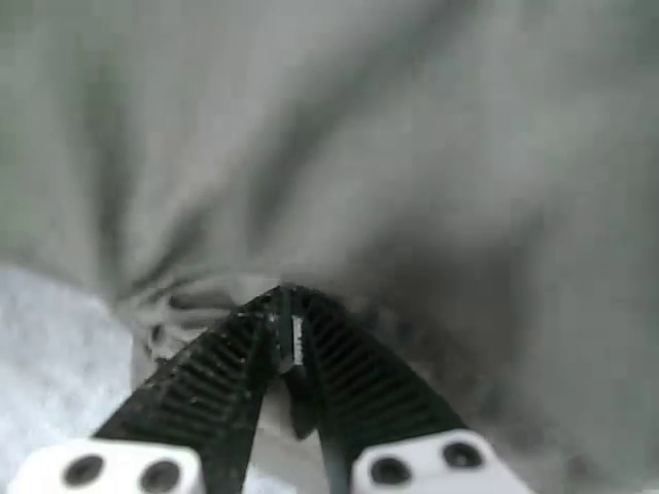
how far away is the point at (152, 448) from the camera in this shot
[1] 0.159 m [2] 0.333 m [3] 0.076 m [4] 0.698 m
3
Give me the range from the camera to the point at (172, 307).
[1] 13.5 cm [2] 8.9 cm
1
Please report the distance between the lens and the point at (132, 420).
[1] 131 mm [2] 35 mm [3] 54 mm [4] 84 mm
4
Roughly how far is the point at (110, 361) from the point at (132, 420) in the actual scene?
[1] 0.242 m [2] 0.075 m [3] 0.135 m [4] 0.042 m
2
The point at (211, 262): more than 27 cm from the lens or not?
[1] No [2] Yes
1
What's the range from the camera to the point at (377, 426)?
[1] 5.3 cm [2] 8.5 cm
2
